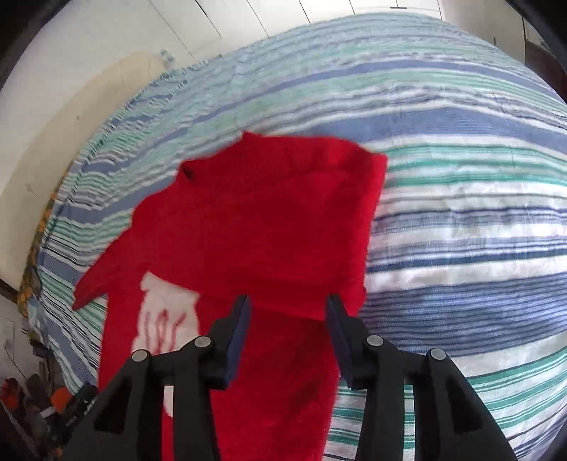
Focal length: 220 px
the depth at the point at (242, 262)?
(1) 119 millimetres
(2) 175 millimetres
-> 2
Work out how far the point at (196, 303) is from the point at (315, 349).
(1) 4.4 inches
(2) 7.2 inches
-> 1
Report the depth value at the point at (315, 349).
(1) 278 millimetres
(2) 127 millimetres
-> 2
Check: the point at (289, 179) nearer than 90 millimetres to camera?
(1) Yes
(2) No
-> 2
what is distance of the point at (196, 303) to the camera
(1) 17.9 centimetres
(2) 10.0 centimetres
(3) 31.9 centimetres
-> 1
